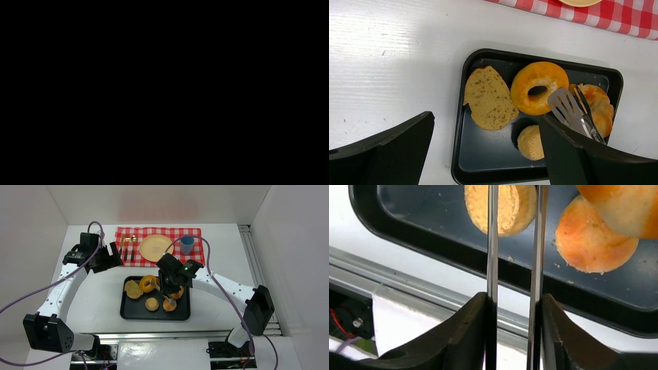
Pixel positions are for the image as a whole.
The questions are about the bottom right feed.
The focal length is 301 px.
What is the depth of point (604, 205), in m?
0.196
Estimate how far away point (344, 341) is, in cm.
45.3
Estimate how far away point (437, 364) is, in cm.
6.4
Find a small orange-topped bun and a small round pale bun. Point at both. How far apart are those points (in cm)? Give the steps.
Small orange-topped bun: at (592, 241), depth: about 23.1 cm
Small round pale bun: at (515, 195), depth: about 23.2 cm
Gap in the image plane: about 6.9 cm
Depth gap = 23.2 - 23.1 = 0.1 cm
Straight-line distance = sqrt(gap in the image plane^2 + depth gap^2) = sqrt(6.9^2 + 0.1^2) = 6.9 cm
